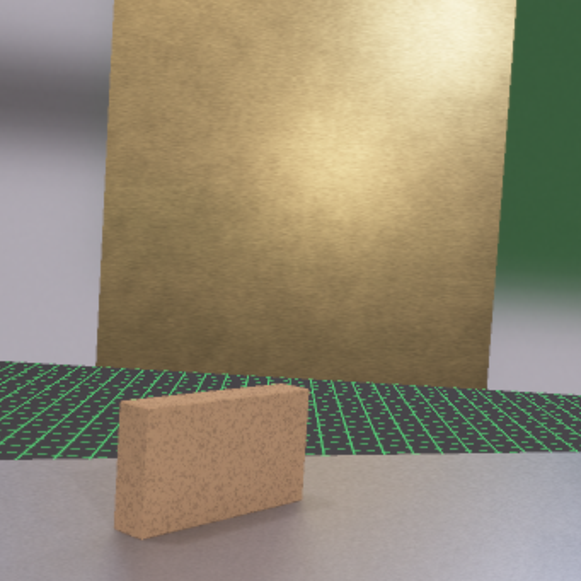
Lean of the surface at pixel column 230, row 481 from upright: 0°
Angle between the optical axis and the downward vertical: 87°
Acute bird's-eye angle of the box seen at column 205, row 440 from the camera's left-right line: 48°
